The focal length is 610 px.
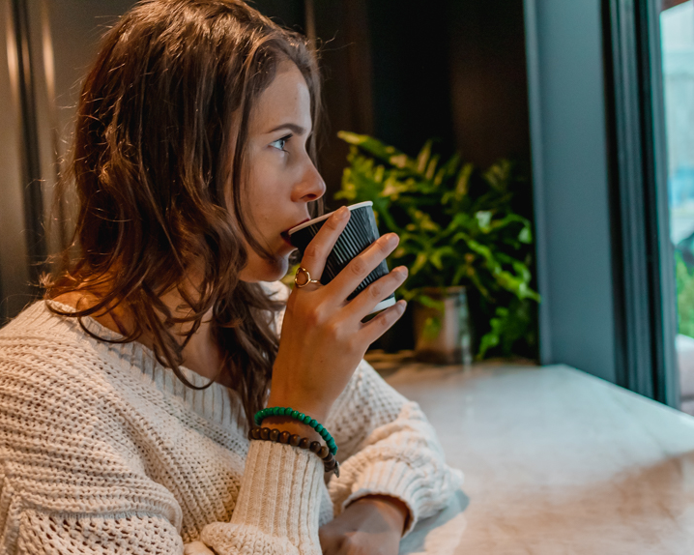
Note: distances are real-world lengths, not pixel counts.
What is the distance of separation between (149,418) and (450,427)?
30.2 inches

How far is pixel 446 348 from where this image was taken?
185 cm

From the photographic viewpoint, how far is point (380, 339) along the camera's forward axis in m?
2.07

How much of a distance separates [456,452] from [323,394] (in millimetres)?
549

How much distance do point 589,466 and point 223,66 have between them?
0.83m

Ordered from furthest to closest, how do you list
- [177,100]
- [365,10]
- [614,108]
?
[365,10] → [614,108] → [177,100]

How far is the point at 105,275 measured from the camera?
0.71 meters

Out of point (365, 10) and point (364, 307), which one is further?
point (365, 10)

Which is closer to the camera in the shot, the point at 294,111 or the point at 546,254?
the point at 294,111

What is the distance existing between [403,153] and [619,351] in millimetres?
957

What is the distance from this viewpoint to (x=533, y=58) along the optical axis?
1.76m

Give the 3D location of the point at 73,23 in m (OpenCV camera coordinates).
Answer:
(-0.68, -0.63, 1.50)

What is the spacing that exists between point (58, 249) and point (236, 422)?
2.82 ft

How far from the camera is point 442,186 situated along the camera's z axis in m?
2.02

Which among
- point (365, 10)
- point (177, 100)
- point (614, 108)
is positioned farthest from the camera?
point (365, 10)

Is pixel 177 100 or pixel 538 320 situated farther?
pixel 538 320

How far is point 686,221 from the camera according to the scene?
152 cm

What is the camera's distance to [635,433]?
1.16 meters

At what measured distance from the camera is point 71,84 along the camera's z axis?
1.51 metres

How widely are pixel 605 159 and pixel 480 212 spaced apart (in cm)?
38

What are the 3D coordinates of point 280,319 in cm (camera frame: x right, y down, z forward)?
(-12, 7, 107)

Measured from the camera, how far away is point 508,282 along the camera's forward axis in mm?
1743

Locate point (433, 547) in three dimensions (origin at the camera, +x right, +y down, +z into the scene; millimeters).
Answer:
(112, 350, 803)
